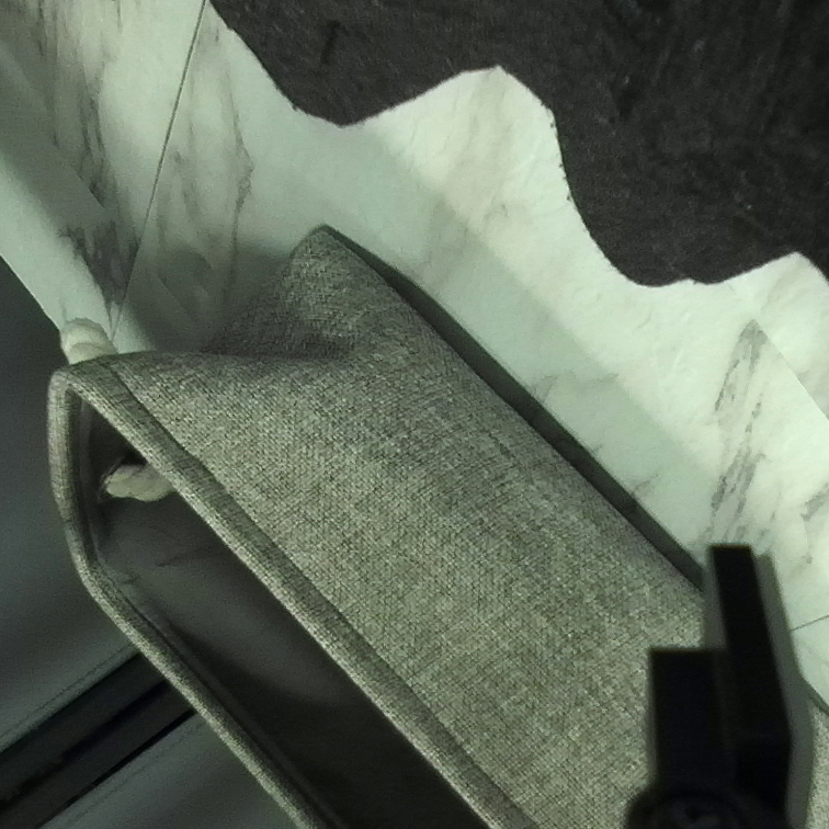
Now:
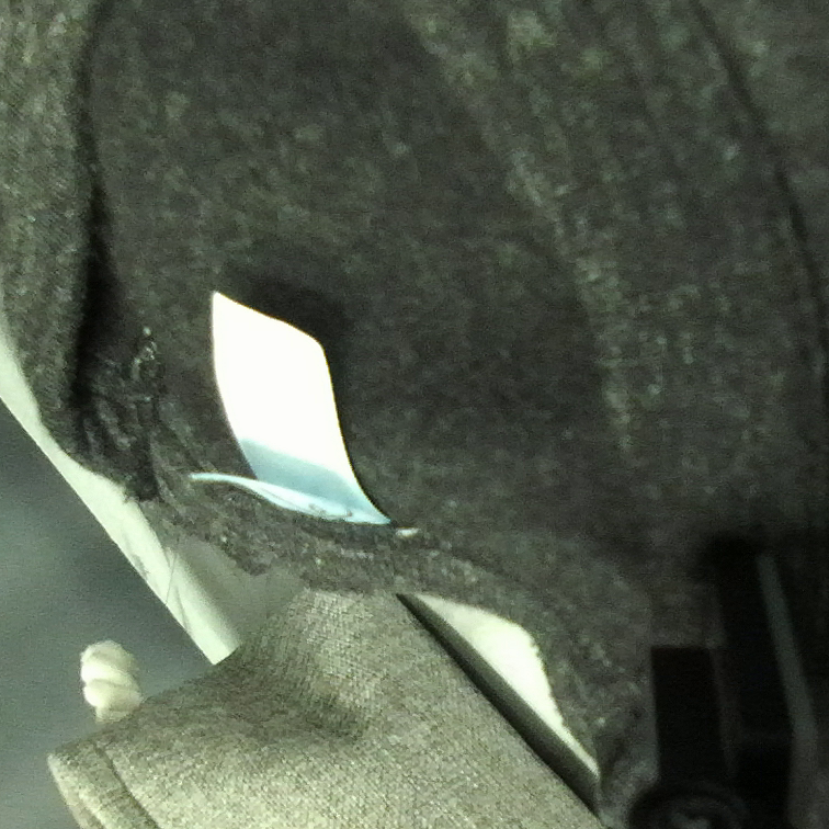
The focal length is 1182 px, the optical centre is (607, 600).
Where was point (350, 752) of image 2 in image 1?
[339, 364]
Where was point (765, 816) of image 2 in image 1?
on the gripper
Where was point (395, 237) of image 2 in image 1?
out of view
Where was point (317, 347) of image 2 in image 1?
out of view
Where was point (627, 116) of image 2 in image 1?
out of view
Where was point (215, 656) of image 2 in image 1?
hidden
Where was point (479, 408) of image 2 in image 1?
out of view
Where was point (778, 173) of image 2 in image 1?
out of view
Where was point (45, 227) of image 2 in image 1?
out of view
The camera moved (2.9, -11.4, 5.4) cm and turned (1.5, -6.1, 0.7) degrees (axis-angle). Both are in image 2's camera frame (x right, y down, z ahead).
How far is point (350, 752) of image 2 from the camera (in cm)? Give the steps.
In image 1: (339, 364)
Lens distortion: small
With the camera's turn undone = (339, 364) rotated by (-1.5, 6.1, -0.7) degrees = (467, 402)
Disparity in y = 402 - 752 = -350 px
Pixels from centre = 402 - 600 = -198 px
Depth = (focal length × move down - pixels from centre × move ahead) / disparity = (1182 × (-11.4) - (-198) × 5.4) / (-350) = (-13474.8 - (-1069.2)) / (-350) = -12405.6 / (-350) = 35.4 cm
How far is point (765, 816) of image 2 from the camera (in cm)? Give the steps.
In image 1: it moves with the camera, so can't triangulate
Estimated depth ≈ 10.2 cm
